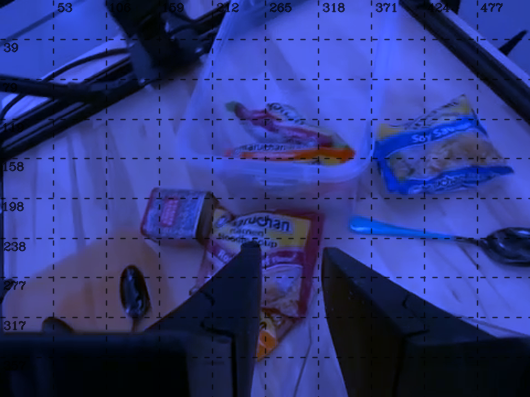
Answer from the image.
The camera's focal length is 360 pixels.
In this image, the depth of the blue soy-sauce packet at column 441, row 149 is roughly 38.8 centimetres.
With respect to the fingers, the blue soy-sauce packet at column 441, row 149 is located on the right.
